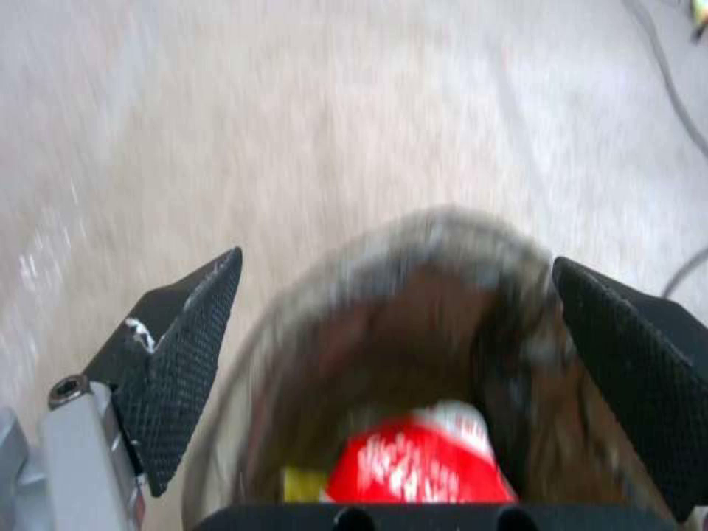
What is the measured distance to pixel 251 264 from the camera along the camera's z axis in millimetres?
454

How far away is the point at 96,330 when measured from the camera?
14.70 inches

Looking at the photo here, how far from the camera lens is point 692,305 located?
2.062ft
